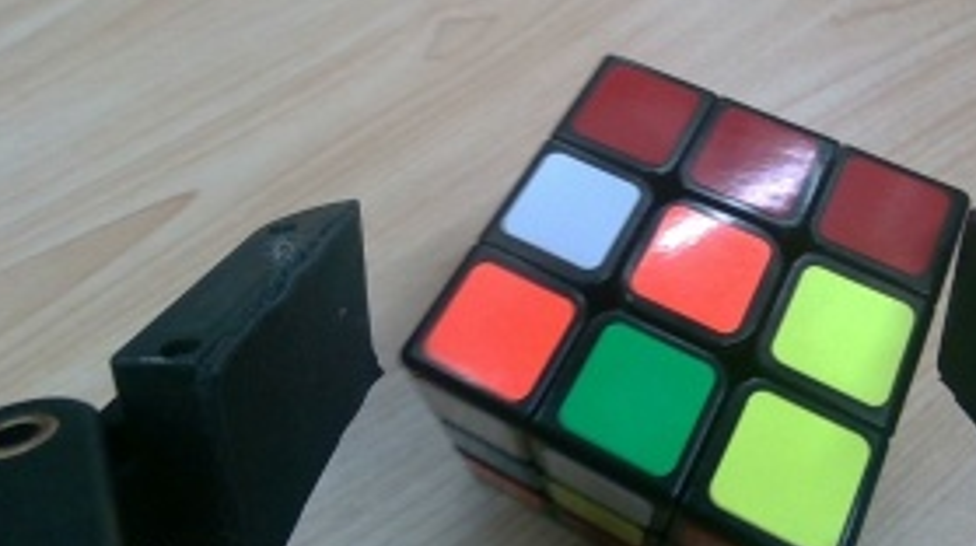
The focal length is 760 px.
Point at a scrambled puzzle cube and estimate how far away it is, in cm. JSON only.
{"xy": [662, 355], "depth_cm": 9.1}
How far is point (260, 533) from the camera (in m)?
0.072
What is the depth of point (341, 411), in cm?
8.9
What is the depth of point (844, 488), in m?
0.083
